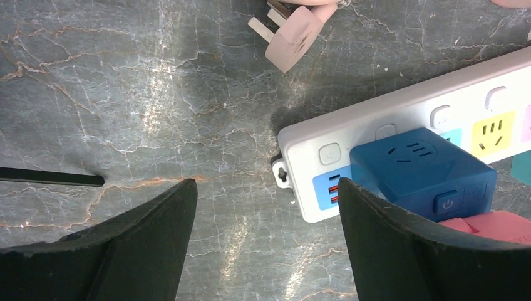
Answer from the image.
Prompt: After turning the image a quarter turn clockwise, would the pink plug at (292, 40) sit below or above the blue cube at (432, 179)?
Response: Above.

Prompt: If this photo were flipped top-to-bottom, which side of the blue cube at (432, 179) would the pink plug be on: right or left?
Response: Left.

